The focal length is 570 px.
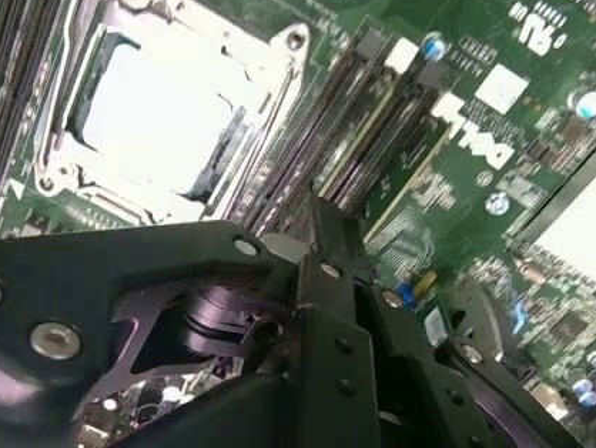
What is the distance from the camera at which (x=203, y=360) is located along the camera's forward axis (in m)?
0.108

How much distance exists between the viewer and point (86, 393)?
0.070 metres

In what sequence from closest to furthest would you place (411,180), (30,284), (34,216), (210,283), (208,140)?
(30,284) → (210,283) → (411,180) → (208,140) → (34,216)

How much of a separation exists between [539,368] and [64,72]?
0.730 feet

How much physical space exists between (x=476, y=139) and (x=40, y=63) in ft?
0.502

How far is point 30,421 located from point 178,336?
0.045m

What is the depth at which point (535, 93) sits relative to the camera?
19.2 centimetres

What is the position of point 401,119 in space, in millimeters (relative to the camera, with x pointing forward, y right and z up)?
(194, 35, 35)

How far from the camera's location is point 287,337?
0.103m

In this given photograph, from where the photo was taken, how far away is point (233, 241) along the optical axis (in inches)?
4.68

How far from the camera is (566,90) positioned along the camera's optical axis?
190 mm

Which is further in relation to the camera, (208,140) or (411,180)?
(208,140)

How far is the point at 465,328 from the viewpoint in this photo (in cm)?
18.2

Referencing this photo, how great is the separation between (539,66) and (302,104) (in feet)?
0.256

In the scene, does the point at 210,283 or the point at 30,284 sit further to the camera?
the point at 210,283

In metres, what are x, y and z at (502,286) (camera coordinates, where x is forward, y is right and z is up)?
(0.226, 0.082, -0.025)

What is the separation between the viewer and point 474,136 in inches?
7.85
